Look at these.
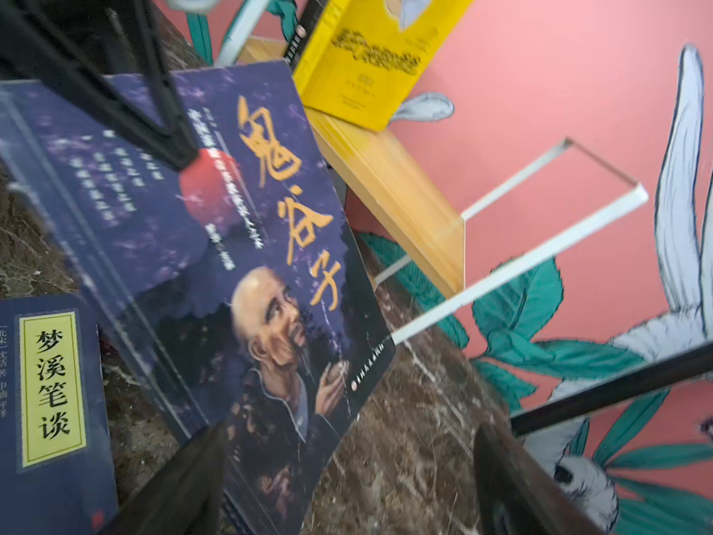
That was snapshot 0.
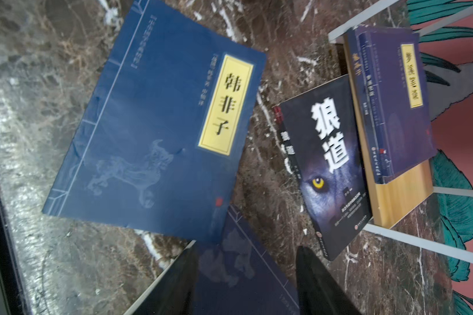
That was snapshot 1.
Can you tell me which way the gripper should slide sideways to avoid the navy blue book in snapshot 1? right
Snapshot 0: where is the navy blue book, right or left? left
